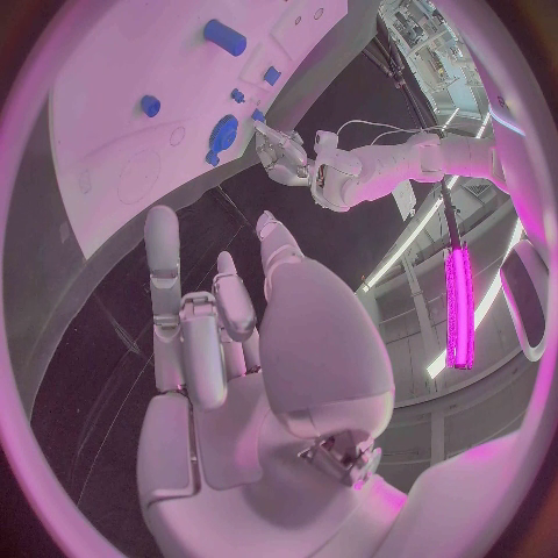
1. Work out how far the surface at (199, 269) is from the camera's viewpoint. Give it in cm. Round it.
roughly 74cm
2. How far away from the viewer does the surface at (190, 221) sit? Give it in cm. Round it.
roughly 71cm
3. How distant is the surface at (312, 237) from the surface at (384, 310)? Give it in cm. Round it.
roughly 196cm
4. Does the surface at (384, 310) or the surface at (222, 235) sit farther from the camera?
the surface at (384, 310)
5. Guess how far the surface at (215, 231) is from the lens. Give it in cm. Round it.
roughly 80cm
